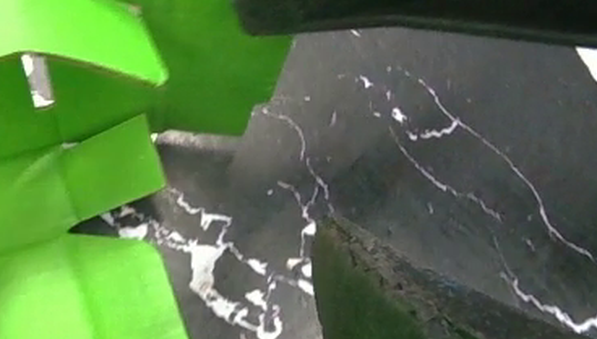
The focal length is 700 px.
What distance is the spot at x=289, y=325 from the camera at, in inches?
About 7.5 in.

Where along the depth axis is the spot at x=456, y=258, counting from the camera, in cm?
It's 20.6 cm away.

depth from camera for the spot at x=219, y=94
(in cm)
Its depth is about 17.0 cm.

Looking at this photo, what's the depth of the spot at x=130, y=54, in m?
0.121 m from the camera.

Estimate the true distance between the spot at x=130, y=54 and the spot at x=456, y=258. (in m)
roughly 0.120 m

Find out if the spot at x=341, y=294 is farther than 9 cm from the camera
Yes.

